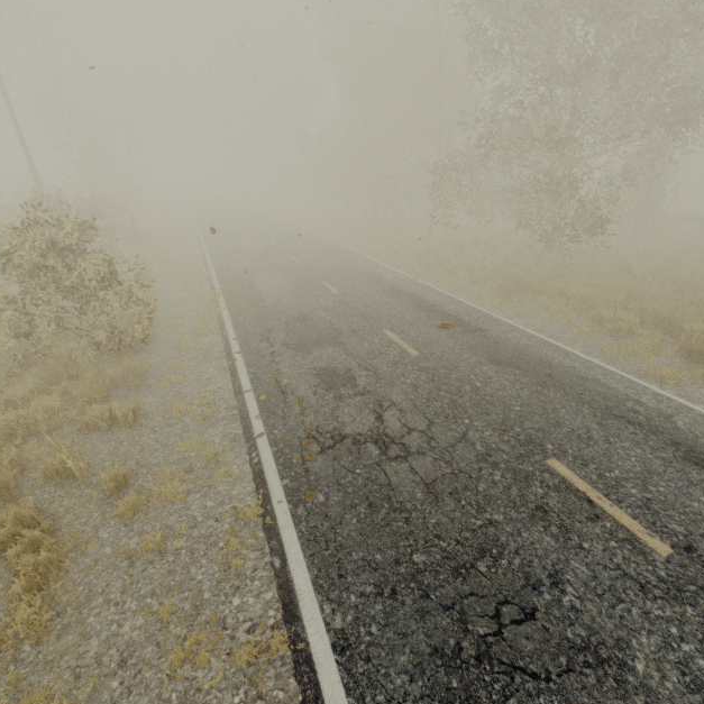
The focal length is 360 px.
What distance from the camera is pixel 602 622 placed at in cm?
324

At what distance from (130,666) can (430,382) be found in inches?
219

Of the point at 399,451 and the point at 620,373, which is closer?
the point at 399,451

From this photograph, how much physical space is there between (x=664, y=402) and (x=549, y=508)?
13.1ft

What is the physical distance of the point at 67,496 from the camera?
15.8 feet

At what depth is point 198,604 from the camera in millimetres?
3609

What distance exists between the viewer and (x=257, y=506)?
4421 millimetres

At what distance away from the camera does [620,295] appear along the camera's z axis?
11.6m

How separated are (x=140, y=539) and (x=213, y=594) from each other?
1248 mm

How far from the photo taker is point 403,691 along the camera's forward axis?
2.87m

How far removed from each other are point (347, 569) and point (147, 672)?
6.29ft

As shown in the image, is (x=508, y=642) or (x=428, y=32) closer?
(x=508, y=642)

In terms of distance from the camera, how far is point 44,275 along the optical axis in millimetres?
7429

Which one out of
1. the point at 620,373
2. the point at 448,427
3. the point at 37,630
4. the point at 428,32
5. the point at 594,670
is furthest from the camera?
the point at 428,32

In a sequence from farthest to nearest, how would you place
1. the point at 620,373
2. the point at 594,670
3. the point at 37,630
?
the point at 620,373
the point at 37,630
the point at 594,670

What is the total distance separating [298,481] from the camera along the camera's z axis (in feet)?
15.8

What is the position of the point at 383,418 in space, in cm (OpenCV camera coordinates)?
(52, 110, 594)

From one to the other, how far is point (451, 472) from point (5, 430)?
7.02 metres

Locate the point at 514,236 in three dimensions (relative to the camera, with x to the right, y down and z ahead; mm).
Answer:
(9827, -6977, 21777)

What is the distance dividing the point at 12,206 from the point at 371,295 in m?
30.6

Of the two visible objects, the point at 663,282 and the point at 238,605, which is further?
the point at 663,282

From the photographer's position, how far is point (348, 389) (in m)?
6.75
